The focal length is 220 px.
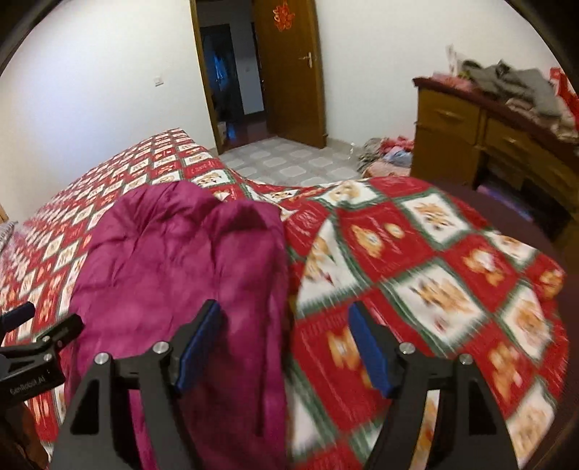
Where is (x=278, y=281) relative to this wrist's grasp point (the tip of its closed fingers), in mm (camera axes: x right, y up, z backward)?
(-4, 12, -26)

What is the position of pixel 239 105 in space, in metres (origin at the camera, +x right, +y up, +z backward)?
(-0.776, 2.544, -3.363)

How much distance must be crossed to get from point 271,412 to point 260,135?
3121 millimetres

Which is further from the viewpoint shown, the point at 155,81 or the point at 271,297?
the point at 155,81

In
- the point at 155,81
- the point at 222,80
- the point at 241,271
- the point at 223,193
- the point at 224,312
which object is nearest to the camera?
the point at 224,312

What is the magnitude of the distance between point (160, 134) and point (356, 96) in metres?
1.52

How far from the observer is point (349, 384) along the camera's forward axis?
13.2 cm

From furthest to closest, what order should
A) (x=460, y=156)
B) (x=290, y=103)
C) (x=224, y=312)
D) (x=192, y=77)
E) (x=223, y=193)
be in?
(x=290, y=103), (x=192, y=77), (x=460, y=156), (x=223, y=193), (x=224, y=312)

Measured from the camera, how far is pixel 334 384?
13.3cm

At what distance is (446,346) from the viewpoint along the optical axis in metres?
0.13

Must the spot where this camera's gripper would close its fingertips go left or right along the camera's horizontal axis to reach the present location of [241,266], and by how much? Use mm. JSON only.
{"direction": "left", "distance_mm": 28}

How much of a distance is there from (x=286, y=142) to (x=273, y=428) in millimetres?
2621

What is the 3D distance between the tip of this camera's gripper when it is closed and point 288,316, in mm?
48

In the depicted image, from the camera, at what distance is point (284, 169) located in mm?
1794

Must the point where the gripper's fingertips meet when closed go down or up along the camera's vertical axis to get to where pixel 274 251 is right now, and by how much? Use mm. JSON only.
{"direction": "up", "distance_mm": 33}

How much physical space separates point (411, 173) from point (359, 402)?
1.06 m

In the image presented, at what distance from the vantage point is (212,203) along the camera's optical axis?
188 mm

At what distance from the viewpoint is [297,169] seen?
1754 mm

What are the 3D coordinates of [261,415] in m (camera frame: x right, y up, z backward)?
(-0.011, -0.089, -0.092)

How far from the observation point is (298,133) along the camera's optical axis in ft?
7.41

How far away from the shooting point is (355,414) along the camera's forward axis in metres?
0.11

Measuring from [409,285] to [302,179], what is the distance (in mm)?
1535

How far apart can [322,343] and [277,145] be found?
2.47 m

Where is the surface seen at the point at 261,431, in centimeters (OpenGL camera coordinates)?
(-1.2, -9.8, -8.7)

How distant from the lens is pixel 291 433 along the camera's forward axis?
0.11 meters

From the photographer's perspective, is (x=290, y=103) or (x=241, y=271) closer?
(x=241, y=271)

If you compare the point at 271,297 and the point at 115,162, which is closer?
the point at 271,297
